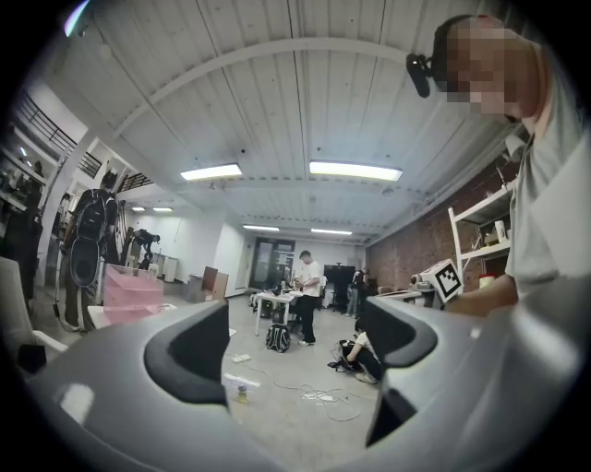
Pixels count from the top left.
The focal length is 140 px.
How far does the surface at [282, 183] lie from the point of view of this shot?
2.53 m.
how far apart the surface at [282, 183] and the surface at [363, 213]
2.29 m.
How far do you reckon the surface at [296, 344] is from the surface at [216, 230]?
3.61 m.
So how far away from us is the surface at [228, 194] in this picture?
3.27 m.
